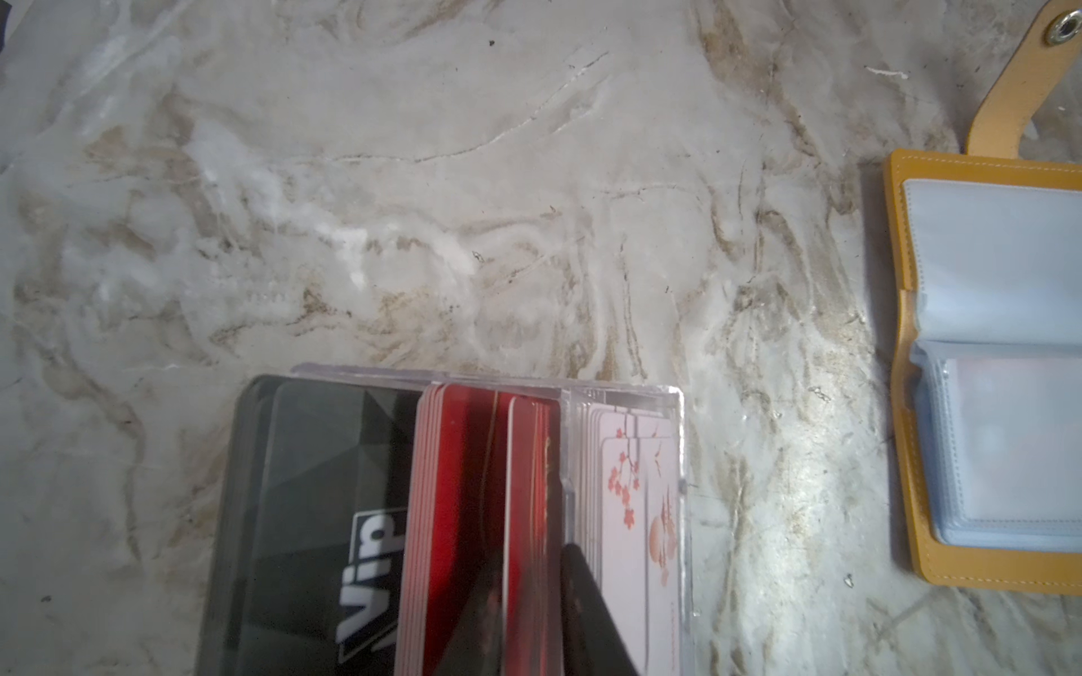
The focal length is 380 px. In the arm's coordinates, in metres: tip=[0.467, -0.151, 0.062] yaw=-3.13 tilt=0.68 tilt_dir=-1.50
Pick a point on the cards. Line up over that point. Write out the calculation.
Cards: pixel (457, 497)
Going straight down, the gripper lands at: (530, 576)
Gap right in the picture ≈ -0.017 m
Gap up in the picture ≈ 0.019 m
Picture right, in the arm's axes = (cos(yaw), sin(yaw)) = (cos(-3.13), sin(-3.13)) = (-1.000, -0.012)
Picture up, in the arm's axes = (-sin(yaw), cos(yaw)) = (0.012, -1.000)
Move = gap right · picture right + gap up · picture up = -0.017 · (-1.000, -0.012) + 0.019 · (0.012, -1.000) = (0.017, -0.019) m
Goal = tip + move = (0.467, -0.151) + (0.017, -0.019) = (0.484, -0.170) m
Distance to move = √(0.017² + (-0.019)²) = 0.025 m
Lined up already (within 0.02 m)? 0.025 ≥ 0.02, so no
